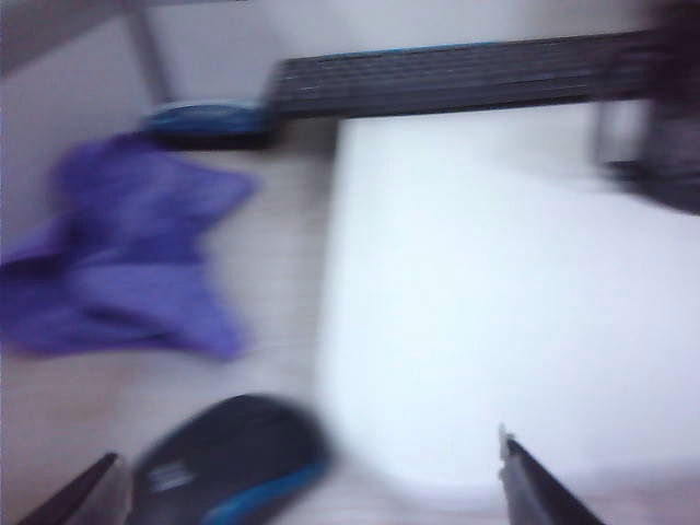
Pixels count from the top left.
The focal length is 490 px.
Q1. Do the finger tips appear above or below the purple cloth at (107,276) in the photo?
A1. The finger tips appear below the purple cloth at (107,276) in the photo.

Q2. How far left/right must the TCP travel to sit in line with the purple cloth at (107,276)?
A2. About 14.0 centimetres left.

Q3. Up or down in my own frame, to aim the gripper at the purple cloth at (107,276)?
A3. It's down.

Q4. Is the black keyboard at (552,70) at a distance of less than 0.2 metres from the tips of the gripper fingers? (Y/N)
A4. N

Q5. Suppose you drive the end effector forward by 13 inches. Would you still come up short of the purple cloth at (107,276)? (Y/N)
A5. N

